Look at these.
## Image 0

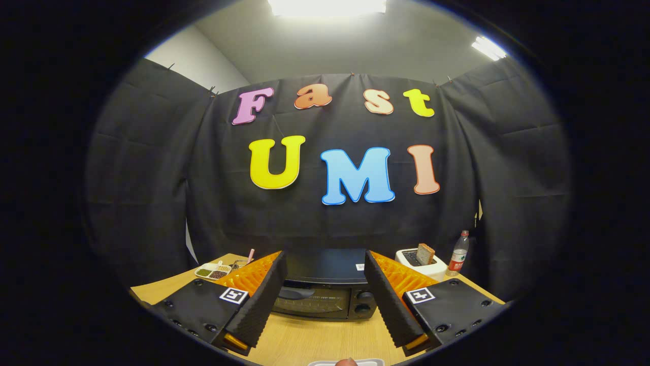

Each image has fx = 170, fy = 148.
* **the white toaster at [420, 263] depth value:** 39.5 centimetres
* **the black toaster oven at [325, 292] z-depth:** 29.0 centimetres
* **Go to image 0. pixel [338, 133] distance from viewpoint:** 83.8 centimetres
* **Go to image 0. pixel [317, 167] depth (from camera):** 82.1 centimetres
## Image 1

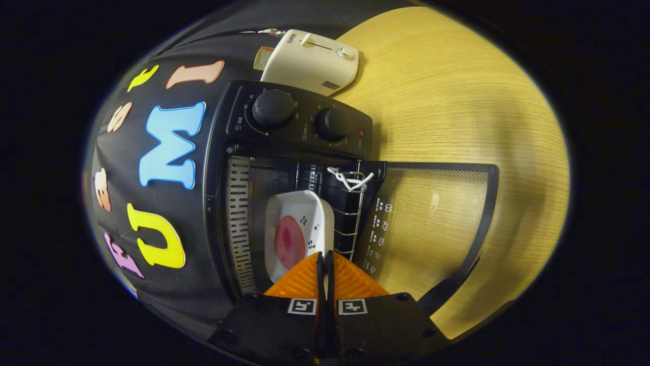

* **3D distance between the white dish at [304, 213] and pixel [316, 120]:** 11.4 centimetres
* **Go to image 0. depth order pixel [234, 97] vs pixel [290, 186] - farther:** pixel [234, 97]
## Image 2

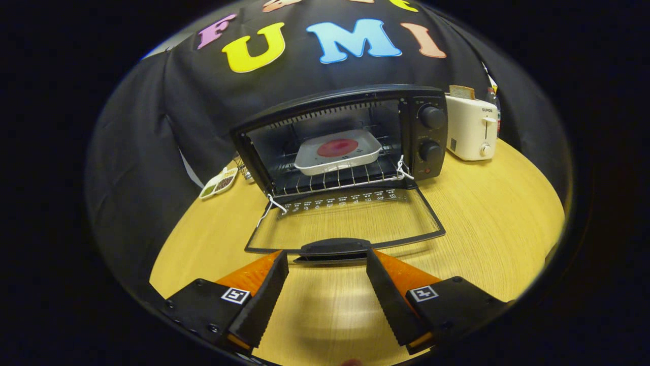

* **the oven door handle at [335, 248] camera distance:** 18.4 centimetres
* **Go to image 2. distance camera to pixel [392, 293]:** 7.7 centimetres
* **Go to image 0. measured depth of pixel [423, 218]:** 76.0 centimetres
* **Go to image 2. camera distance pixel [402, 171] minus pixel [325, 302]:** 7.6 centimetres
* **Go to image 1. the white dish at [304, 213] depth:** 18.4 centimetres
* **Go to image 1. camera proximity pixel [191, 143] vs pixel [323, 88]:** pixel [323, 88]
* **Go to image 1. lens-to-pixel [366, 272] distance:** 21.0 centimetres
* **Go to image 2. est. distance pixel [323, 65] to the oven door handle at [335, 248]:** 71.2 centimetres
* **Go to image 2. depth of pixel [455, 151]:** 29.9 centimetres
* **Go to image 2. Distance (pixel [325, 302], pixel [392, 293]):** 12.7 centimetres
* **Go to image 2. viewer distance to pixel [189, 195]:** 74.0 centimetres
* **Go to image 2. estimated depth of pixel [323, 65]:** 48.4 centimetres
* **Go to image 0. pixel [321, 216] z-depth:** 79.0 centimetres
